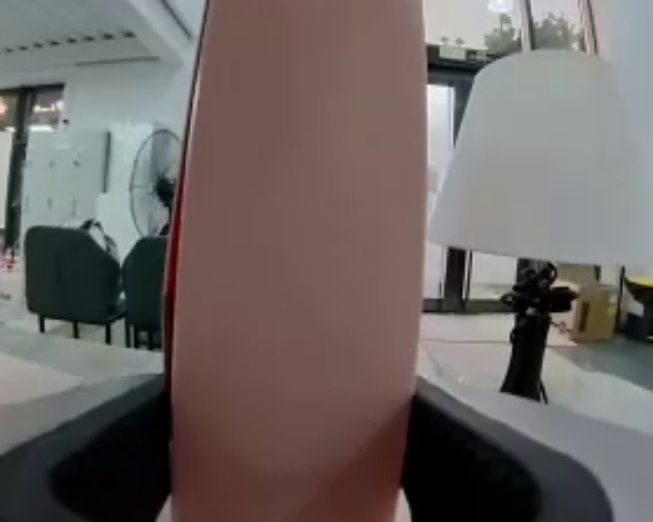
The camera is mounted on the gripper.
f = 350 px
Quick one: how much further out is point x=142, y=50 than point x=524, y=123?
Answer:
roughly 2.55 meters
Please identify which of point x=470, y=78 and point x=607, y=328 is nearest the camera.
Answer:
point x=607, y=328
Tell me which of point x=452, y=8 and point x=81, y=285 sits nearer to the lens.
Answer:
point x=81, y=285
Depth to point x=135, y=139, please.
Answer:
roughly 2.69 meters
how far is point x=452, y=8 from point x=607, y=328 in real life
Answer:
roughly 3.53 meters
